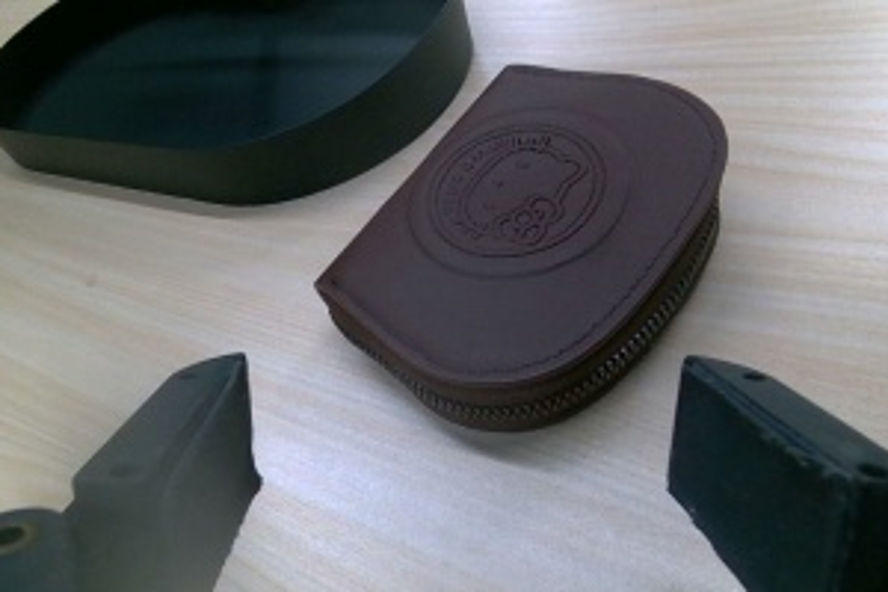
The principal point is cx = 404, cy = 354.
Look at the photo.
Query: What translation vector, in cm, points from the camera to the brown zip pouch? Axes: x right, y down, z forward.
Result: [2.6, -1.7, 15.9]
